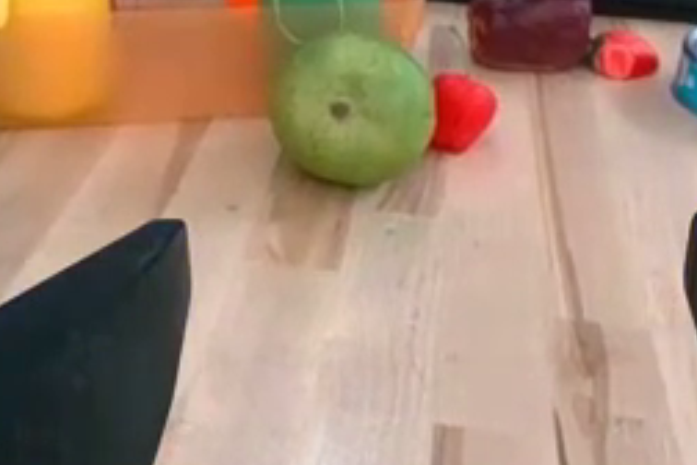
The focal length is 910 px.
Sliding the red strawberry seen at column 463, row 92 straight sideways out of the frame, which way is the shorter trip, left or right? Answer: Right
Taking horizontal pixel position as a number rising toward the right, does the red strawberry seen at column 463, row 92 score higher than the green pear seen at column 352, row 95? Answer: Yes
